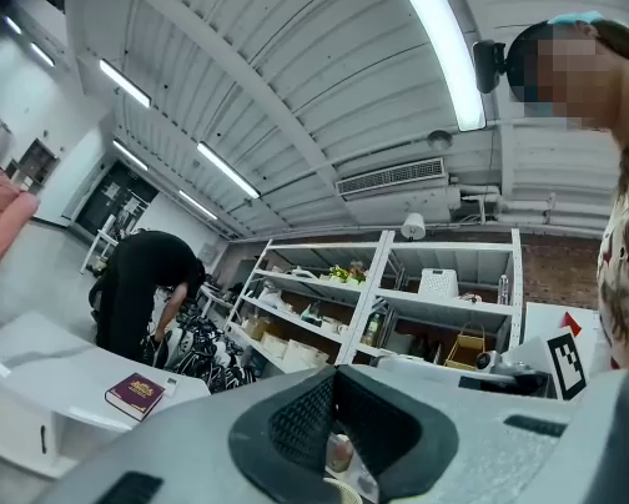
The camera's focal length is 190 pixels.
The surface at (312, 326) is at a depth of 1.53m.
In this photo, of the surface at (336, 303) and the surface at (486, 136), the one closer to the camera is the surface at (486, 136).
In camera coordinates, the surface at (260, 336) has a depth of 2.03m.
